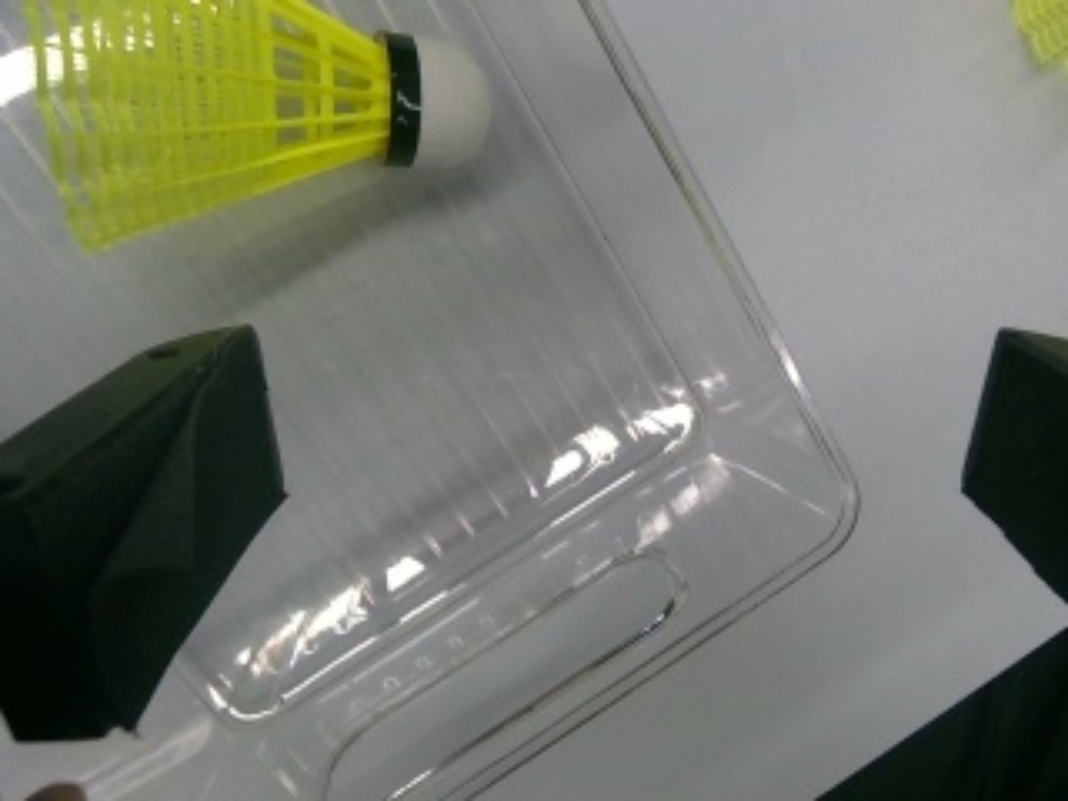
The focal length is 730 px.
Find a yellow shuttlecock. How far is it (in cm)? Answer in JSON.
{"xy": [208, 98], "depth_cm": 12.3}
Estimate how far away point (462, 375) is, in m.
0.19
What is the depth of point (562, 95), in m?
0.18
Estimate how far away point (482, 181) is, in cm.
17.8
